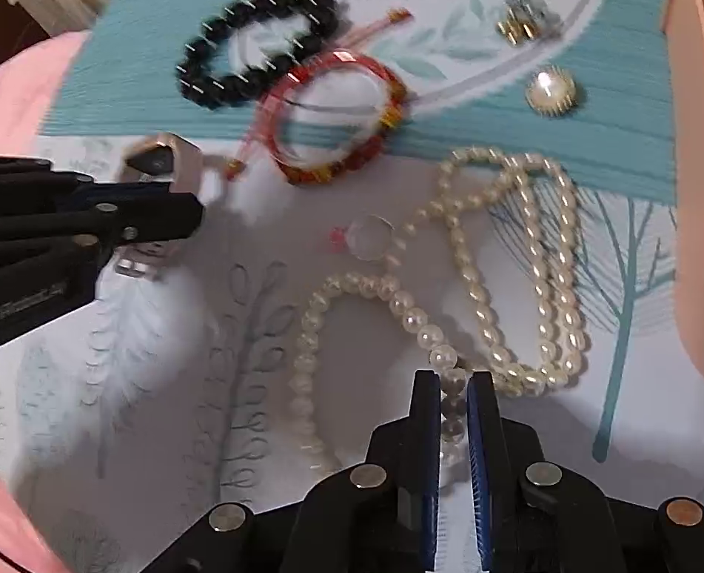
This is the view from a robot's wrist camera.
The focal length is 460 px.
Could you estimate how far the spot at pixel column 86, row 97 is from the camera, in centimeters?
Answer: 29.8cm
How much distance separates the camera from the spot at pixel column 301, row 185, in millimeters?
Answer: 180mm
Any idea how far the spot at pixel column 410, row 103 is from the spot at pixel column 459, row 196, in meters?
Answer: 0.047m
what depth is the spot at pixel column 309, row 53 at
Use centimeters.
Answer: 18.9cm
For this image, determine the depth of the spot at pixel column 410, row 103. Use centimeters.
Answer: 16.8cm
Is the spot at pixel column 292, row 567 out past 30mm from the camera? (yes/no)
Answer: yes
